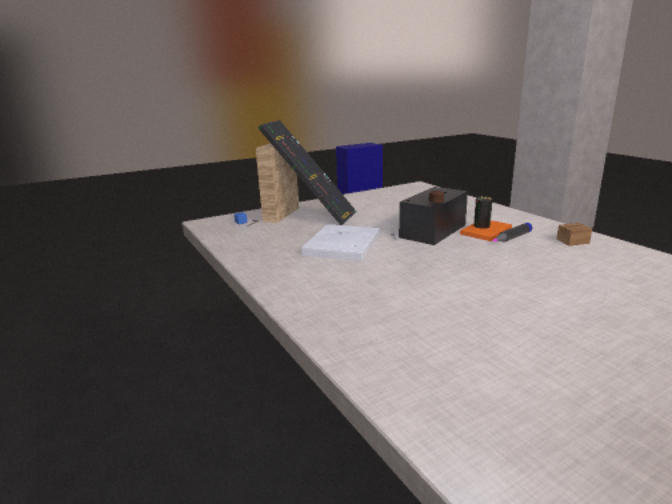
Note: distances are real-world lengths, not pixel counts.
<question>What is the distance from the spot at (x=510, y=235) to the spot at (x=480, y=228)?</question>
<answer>About 6.4 cm</answer>
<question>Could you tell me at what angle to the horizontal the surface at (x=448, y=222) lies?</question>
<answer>About 90°</answer>
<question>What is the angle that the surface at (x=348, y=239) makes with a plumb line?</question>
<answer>About 90°</answer>
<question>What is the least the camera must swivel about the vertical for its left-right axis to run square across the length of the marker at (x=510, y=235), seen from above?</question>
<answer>About 53°</answer>
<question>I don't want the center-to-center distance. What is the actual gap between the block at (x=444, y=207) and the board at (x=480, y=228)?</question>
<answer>About 1.3 cm</answer>
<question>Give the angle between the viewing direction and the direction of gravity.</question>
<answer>About 69°</answer>
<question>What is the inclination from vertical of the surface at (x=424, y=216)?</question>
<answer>About 0°</answer>
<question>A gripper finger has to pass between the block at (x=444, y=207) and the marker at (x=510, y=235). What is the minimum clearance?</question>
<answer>About 8.3 cm</answer>
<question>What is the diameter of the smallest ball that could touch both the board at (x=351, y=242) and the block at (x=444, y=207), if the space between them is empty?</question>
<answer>About 3.7 cm</answer>
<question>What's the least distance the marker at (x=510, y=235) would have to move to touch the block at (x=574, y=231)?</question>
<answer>About 4.7 cm</answer>
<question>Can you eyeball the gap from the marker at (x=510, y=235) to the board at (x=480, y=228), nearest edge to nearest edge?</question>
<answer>About 0.9 cm</answer>
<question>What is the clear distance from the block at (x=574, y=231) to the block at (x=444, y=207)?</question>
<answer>About 16.7 cm</answer>
